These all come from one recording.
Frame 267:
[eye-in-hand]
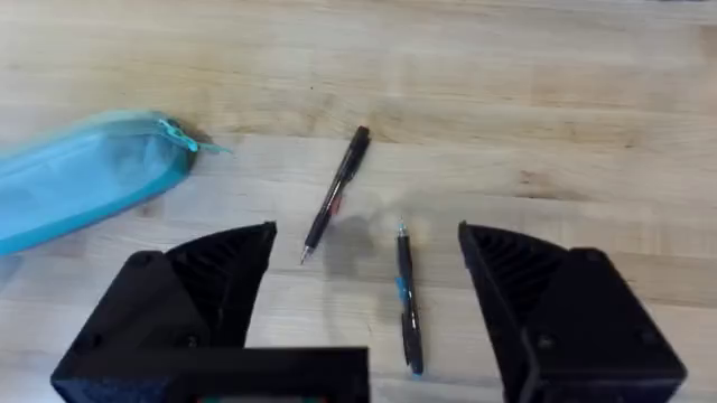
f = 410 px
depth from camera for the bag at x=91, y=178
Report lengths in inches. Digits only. 13.5
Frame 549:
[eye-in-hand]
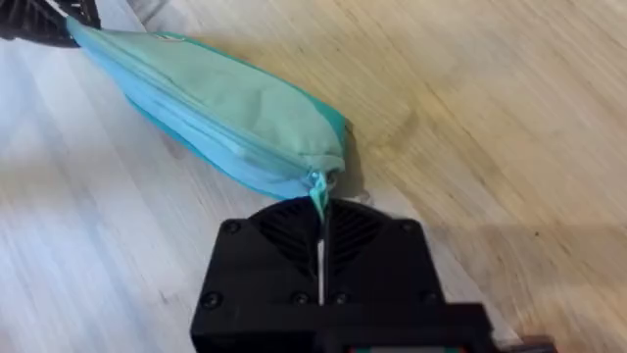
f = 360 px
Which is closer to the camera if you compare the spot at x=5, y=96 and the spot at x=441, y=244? spot at x=441, y=244
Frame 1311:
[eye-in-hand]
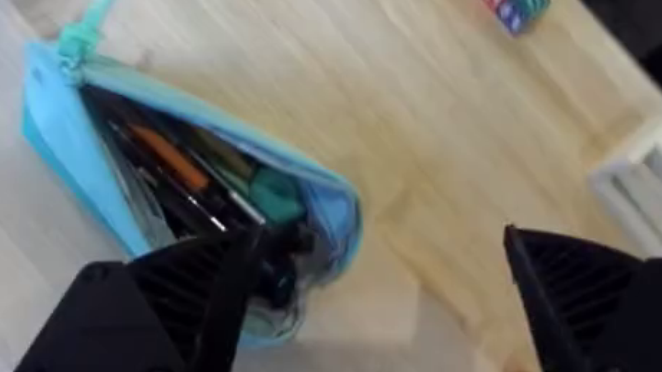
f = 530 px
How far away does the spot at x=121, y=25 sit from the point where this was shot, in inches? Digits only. 15.7
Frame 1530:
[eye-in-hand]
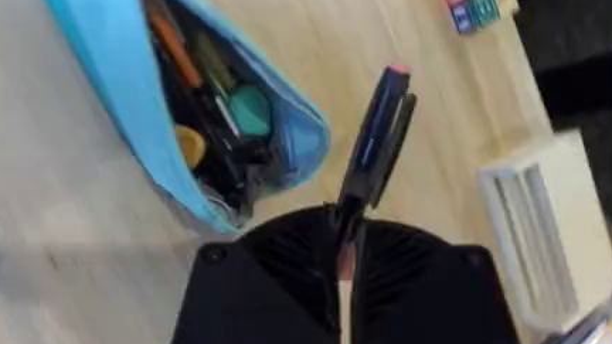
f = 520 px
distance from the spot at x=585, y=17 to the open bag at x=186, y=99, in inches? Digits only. 85.2
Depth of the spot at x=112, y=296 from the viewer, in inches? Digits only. 15.1
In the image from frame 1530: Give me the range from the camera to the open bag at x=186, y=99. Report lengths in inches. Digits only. 14.9
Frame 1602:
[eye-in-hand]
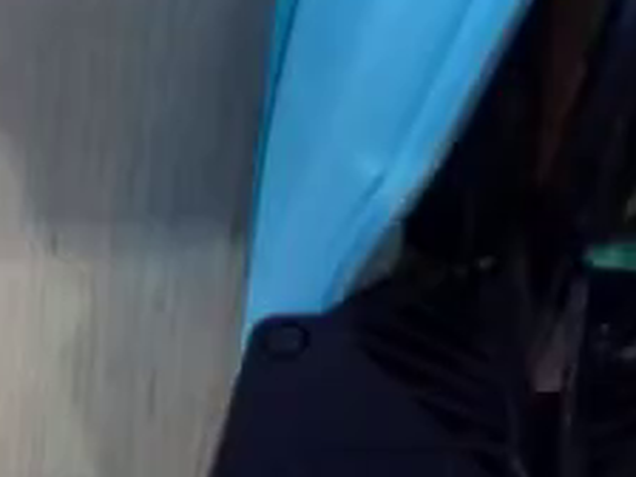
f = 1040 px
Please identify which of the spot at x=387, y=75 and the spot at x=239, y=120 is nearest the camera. spot at x=387, y=75
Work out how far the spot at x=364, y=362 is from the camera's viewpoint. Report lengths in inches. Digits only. 6.4
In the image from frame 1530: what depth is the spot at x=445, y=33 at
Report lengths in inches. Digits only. 21.3
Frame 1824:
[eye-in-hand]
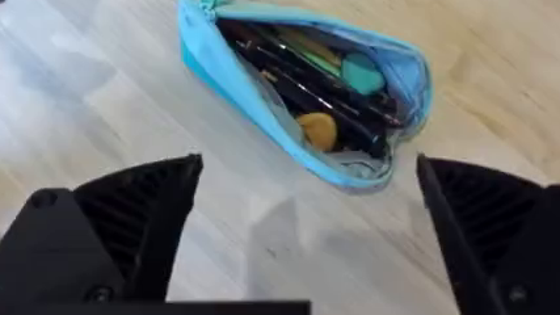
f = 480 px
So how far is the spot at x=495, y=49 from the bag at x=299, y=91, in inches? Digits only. 7.5
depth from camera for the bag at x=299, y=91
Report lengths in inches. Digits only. 16.2
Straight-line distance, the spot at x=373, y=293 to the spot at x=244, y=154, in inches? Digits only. 6.5
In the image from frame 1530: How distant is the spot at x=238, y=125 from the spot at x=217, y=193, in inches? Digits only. 2.2
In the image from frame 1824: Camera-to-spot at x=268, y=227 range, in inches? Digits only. 17.1
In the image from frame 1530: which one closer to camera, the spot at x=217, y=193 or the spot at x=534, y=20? spot at x=217, y=193
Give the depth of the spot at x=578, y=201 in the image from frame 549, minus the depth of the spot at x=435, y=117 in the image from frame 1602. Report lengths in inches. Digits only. 1.9
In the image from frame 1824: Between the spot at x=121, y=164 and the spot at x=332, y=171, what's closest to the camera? spot at x=332, y=171
